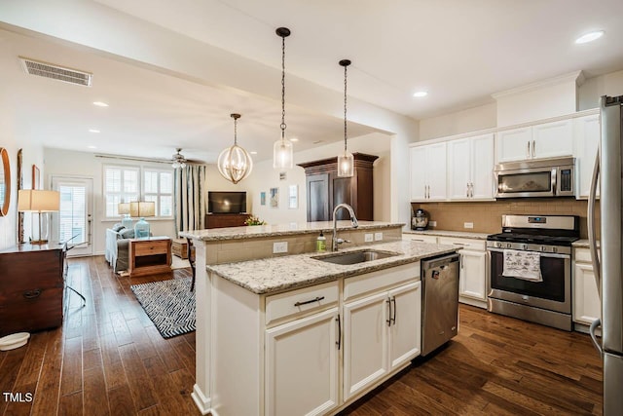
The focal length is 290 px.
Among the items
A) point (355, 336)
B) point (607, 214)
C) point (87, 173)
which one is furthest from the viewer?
point (87, 173)

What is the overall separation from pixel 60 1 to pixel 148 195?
7.39m

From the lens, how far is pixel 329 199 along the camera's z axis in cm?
558

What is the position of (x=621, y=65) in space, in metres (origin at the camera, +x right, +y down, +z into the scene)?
(3.27, -1.50, 3.02)

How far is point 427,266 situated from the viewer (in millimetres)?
2395

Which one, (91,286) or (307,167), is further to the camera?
(307,167)

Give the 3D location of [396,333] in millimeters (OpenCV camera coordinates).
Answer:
(636, 938, 2141)

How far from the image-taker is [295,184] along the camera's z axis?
24.5ft

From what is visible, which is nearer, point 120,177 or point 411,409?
point 411,409

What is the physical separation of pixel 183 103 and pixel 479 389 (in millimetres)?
4419

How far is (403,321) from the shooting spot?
2205mm

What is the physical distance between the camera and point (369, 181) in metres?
5.31

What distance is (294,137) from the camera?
233 inches

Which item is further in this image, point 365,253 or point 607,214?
point 365,253

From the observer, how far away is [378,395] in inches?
80.4

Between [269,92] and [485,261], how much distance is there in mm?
3265

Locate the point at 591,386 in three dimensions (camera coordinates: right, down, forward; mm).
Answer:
(2049, 1304, 2098)

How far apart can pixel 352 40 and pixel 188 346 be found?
325cm

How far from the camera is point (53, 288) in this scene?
307 cm

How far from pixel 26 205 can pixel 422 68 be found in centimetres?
491

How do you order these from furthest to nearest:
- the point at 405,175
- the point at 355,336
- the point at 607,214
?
1. the point at 405,175
2. the point at 355,336
3. the point at 607,214

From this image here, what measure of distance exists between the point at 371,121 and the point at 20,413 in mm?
4366

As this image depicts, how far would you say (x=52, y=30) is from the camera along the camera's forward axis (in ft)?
6.08
